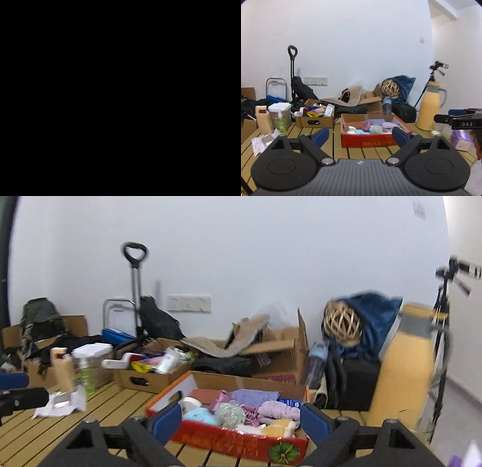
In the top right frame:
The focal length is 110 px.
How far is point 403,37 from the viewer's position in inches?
46.00

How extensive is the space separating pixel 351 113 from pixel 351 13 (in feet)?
3.583

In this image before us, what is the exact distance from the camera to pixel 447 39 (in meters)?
1.438

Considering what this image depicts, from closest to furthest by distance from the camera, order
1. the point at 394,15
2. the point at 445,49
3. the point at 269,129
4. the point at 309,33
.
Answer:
the point at 269,129
the point at 309,33
the point at 394,15
the point at 445,49

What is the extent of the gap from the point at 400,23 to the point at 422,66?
2.114ft

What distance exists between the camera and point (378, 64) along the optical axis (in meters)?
1.192

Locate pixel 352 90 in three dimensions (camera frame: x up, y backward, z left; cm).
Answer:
(9.0, -95.9, 7.1)

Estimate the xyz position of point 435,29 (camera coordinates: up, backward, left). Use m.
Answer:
(1.616, -1.734, -1.694)

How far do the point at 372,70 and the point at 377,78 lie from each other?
113 millimetres

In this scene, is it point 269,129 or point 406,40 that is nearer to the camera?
point 269,129

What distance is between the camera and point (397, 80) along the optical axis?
1.120m

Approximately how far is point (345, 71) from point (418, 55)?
0.976 m

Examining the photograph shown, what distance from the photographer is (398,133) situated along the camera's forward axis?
123 mm

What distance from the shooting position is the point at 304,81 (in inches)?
42.25

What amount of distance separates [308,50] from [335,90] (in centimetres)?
53.8

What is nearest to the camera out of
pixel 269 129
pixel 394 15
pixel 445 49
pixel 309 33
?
pixel 269 129

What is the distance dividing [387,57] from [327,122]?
38.97 inches

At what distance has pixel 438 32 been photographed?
167.3 centimetres

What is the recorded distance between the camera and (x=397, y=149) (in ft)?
1.488

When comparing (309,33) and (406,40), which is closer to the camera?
(309,33)

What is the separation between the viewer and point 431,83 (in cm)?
60.0

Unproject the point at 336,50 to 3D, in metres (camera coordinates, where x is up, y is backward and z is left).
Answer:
(0.518, -1.068, 0.251)

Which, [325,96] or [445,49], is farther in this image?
[445,49]
